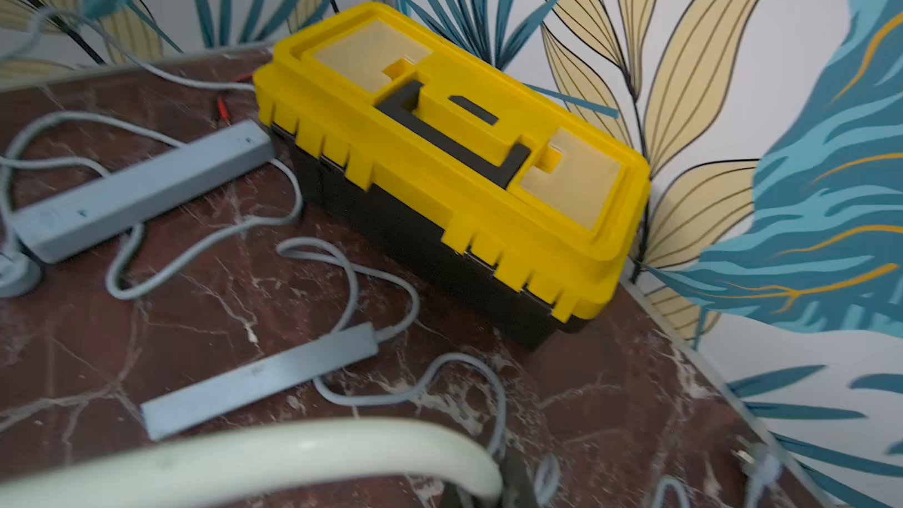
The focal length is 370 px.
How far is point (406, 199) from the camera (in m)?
0.320
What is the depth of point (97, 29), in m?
0.519
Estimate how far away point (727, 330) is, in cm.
46.1
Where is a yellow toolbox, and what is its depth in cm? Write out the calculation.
Location: (487, 187)
Edge pixels: (276, 46), (619, 275)
Apparent span = sqrt((619 - 276)^2 + (275 - 46)^2) = 412 px
Actual span ≈ 33.9 cm
Depth = focal length * actual span / apparent span = 370 * 33.9 / 412 = 30.4 cm
